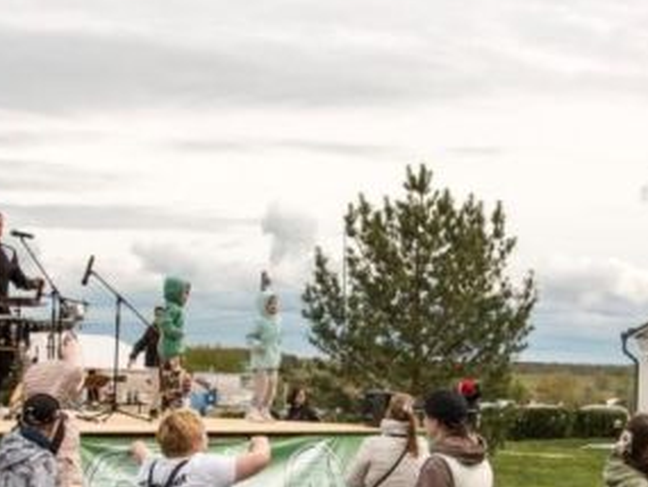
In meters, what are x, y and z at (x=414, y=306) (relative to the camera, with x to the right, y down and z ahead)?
(1.61, 1.11, 25.90)

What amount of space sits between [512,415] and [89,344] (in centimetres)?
1292

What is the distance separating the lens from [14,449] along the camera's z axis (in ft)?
25.0

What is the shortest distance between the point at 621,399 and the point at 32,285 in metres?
54.3

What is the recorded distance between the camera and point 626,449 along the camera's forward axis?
24.1ft

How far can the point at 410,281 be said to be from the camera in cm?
2593

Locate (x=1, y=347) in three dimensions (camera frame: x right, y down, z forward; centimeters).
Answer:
(-319, 103, 1463)

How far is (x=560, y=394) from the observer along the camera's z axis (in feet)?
191

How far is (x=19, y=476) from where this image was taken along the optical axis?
7549 millimetres

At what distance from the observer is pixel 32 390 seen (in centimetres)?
847

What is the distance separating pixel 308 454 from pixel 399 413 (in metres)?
5.95

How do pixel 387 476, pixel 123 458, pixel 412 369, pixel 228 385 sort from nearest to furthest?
1. pixel 387 476
2. pixel 123 458
3. pixel 412 369
4. pixel 228 385

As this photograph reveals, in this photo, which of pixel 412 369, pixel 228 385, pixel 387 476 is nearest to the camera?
pixel 387 476

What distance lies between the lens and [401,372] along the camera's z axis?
25.8m

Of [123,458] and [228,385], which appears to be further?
[228,385]

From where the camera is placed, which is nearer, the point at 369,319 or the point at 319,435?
the point at 319,435

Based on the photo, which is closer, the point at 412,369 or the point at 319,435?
the point at 319,435

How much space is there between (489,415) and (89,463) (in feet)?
50.4

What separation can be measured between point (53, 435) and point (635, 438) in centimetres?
311

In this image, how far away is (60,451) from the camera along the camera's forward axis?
863 centimetres

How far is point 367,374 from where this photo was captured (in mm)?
25858

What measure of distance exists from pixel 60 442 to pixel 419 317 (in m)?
17.9

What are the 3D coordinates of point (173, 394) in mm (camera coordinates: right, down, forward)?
(-1608, 1625, 15729)
